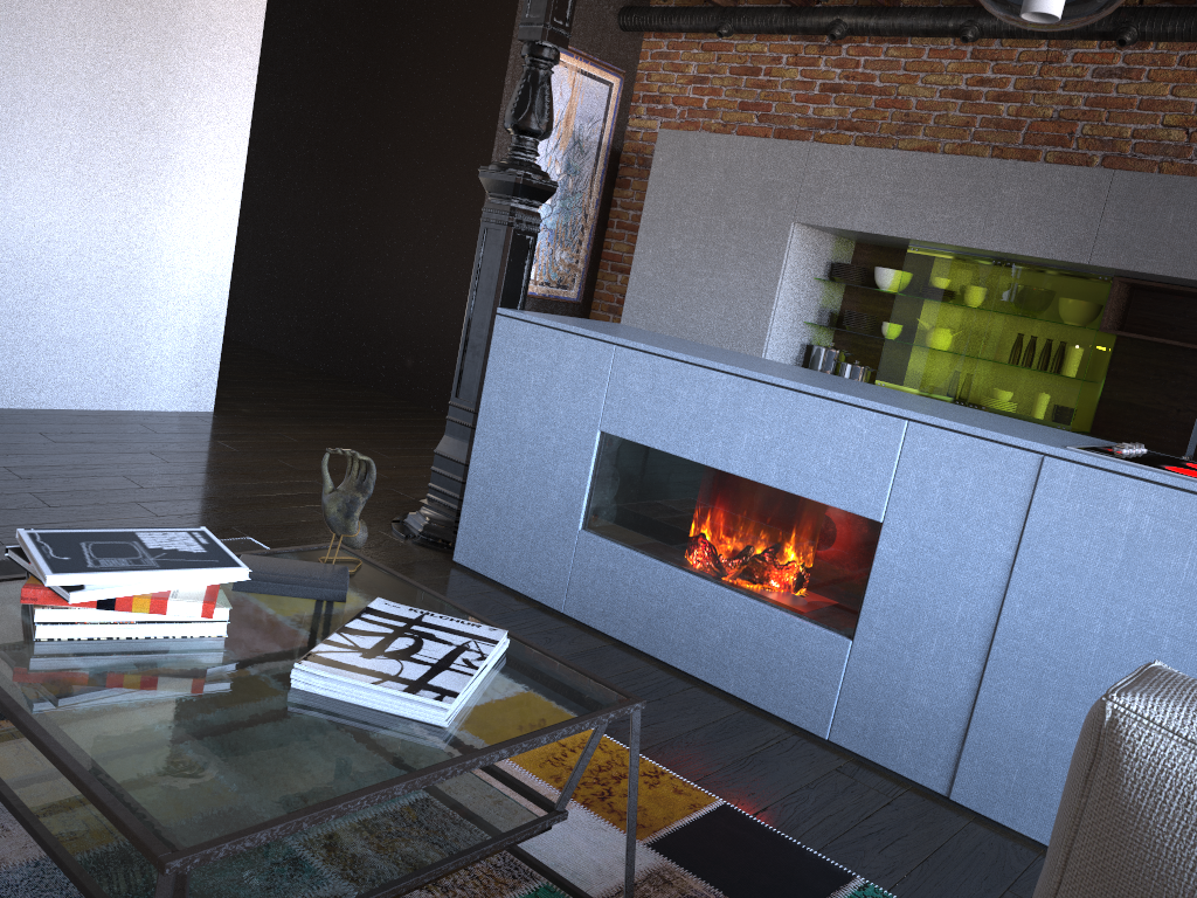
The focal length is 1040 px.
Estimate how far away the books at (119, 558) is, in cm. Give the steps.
Edges: (29, 561), (239, 559)
Physical size: about 30.4 cm
Apparent size = sqrt((239 - 29)^2 + (561 - 559)^2) = 210 px
Depth = focal length * physical size / apparent size = 1040 * 30.4 / 210 = 150.6 cm
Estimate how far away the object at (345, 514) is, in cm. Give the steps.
Edges: (351, 449), (336, 563)
Physical size: about 20.8 cm
Apparent size = sqrt((351 - 336)^2 + (563 - 449)^2) = 115 px
Depth = focal length * physical size / apparent size = 1040 * 20.8 / 115 = 188.1 cm
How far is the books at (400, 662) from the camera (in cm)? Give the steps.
Edges: (291, 685), (508, 639)
Physical size: about 32.3 cm
Apparent size = sqrt((508 - 291)^2 + (685 - 639)^2) = 222 px
Depth = focal length * physical size / apparent size = 1040 * 32.3 / 222 = 151.3 cm
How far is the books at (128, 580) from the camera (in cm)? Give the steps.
Edges: (8, 550), (248, 576)
Physical size: about 34.9 cm
Apparent size = sqrt((248 - 8)^2 + (576 - 550)^2) = 241 px
Depth = focal length * physical size / apparent size = 1040 * 34.9 / 241 = 150.6 cm
